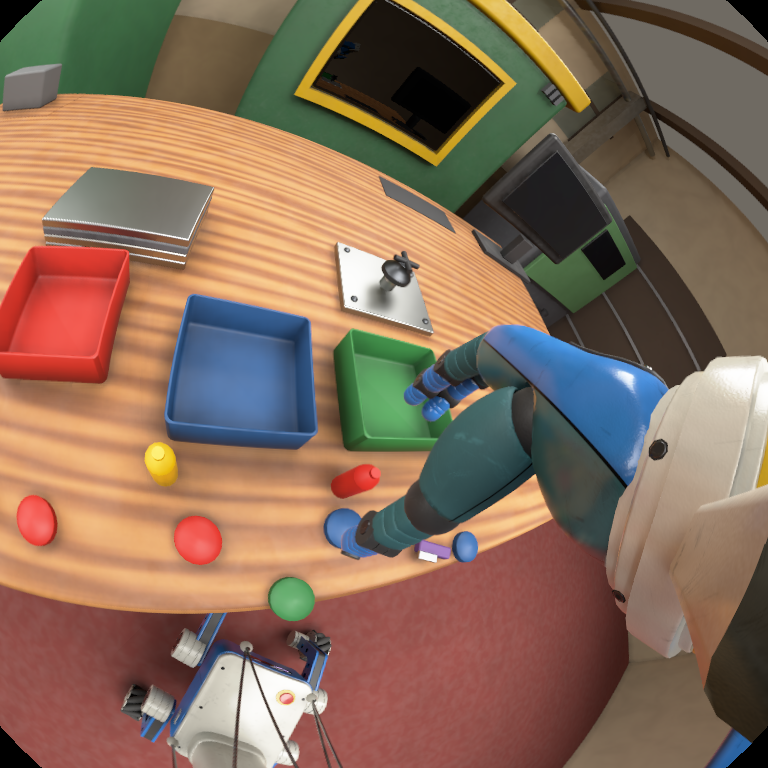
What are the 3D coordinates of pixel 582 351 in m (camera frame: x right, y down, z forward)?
(0.060, -0.010, 0.080)

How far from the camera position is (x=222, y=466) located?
0.848 feet

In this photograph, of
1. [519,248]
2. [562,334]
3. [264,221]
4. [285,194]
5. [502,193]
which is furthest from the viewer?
[562,334]

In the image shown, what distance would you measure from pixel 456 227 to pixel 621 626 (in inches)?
157.64

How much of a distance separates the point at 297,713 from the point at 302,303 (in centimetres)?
88.4

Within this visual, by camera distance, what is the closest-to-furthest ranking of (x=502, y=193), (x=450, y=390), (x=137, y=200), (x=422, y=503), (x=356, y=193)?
1. (x=422, y=503)
2. (x=450, y=390)
3. (x=137, y=200)
4. (x=356, y=193)
5. (x=502, y=193)

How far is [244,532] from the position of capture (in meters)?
0.241

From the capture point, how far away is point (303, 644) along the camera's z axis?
0.680m

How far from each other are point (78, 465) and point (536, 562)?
2.152 m

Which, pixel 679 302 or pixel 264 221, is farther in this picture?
pixel 679 302

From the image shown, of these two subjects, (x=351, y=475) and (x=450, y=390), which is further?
(x=351, y=475)

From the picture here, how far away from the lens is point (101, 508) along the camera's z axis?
0.560 feet

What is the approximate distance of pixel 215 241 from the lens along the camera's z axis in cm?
36.9

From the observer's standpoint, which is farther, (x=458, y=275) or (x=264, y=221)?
(x=458, y=275)

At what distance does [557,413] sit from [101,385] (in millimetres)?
347

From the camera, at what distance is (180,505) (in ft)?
0.716

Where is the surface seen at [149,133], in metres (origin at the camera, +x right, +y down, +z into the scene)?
(-0.513, -0.548, 0.376)

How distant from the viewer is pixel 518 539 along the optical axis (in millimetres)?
1578

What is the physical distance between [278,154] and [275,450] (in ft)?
2.334

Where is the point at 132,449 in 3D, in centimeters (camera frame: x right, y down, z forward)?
(-22.7, 5.9, 21.1)

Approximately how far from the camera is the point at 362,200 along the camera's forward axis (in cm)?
68.0

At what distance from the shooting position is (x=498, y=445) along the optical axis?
7.9 centimetres

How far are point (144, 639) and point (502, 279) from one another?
5.478 feet
